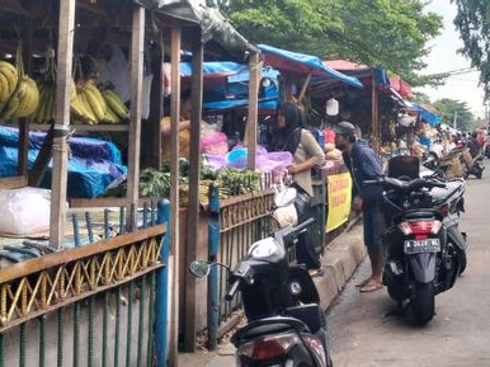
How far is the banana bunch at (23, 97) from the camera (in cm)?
524.2
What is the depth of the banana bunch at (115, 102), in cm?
616.4
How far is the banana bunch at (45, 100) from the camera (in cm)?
577.0
